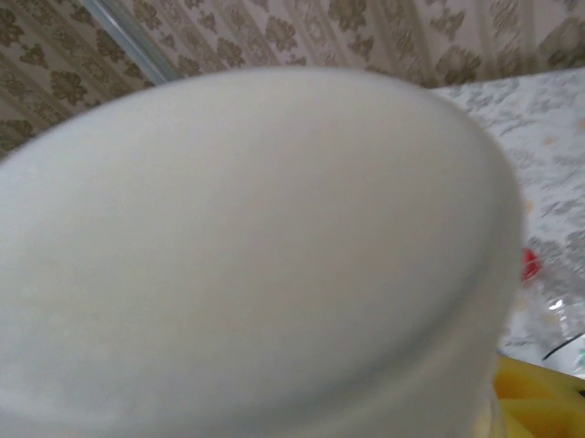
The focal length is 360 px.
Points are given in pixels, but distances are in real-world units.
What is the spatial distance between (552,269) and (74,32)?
90.8 centimetres

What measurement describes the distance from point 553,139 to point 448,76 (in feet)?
0.719

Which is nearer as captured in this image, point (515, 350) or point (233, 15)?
point (515, 350)

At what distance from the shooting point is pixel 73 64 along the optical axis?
28.57 inches

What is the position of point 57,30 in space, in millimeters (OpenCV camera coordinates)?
(-473, -374, 701)

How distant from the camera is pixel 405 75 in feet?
2.017

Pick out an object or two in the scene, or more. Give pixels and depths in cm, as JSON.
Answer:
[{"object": "red cap", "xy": [530, 265], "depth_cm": 32.4}]

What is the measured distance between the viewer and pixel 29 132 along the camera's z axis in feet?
2.215

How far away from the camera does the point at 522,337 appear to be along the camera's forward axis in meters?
0.323

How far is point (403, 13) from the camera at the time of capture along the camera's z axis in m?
0.531

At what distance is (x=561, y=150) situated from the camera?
0.412 metres

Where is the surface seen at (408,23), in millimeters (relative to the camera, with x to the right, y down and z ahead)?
(172, -299, 539)

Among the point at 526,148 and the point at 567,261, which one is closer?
the point at 567,261

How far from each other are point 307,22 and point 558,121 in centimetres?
41.3

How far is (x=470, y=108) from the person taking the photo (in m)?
0.524

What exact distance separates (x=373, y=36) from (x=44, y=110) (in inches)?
25.03

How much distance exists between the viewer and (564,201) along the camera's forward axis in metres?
0.376

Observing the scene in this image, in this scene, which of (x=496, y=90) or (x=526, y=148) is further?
(x=496, y=90)
